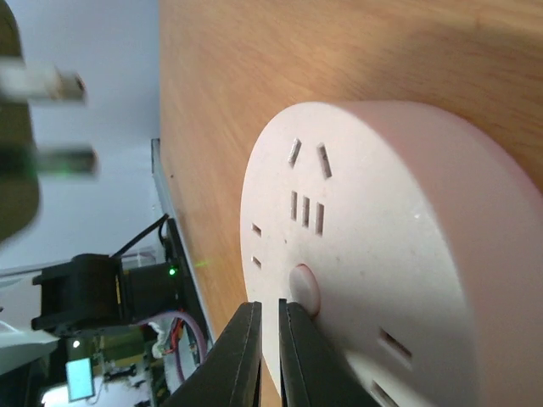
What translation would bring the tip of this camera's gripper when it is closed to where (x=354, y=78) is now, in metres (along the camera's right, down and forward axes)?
(0.027, -0.073, 0.011)

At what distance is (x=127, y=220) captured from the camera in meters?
0.723

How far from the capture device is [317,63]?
0.407 ft

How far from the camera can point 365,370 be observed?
70 mm

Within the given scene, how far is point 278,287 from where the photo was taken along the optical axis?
106 mm

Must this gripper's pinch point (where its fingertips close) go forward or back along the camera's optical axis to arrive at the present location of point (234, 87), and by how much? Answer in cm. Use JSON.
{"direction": "forward", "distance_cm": 11.2}

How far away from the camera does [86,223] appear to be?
0.686 m

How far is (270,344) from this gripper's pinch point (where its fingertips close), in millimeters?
28

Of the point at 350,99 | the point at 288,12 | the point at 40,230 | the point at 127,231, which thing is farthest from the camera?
the point at 127,231

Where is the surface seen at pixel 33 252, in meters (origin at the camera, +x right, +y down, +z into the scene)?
(-0.482, 0.105, 0.675)

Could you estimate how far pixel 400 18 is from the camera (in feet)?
0.288

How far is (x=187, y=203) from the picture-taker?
389 millimetres

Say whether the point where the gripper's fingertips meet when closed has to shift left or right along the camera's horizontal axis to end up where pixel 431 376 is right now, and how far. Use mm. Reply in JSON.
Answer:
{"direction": "right", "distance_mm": 26}

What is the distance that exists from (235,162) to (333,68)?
115 mm

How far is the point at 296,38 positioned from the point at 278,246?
0.088 meters

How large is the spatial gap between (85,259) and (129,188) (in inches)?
12.92

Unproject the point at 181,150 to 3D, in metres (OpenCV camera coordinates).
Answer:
(-0.101, -0.059, 0.389)

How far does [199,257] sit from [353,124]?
0.317 meters

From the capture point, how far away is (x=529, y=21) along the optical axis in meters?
0.061

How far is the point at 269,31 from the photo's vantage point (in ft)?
0.515

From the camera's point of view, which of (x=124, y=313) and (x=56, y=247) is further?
(x=56, y=247)

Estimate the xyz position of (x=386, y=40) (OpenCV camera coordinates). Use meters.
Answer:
(0.033, -0.045, 0.093)

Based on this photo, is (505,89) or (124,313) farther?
(124,313)

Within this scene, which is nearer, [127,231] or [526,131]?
[526,131]

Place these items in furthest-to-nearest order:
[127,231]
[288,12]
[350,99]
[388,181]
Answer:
[127,231]
[288,12]
[350,99]
[388,181]

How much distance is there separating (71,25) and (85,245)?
17.35 inches

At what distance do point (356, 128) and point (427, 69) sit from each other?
0.111ft
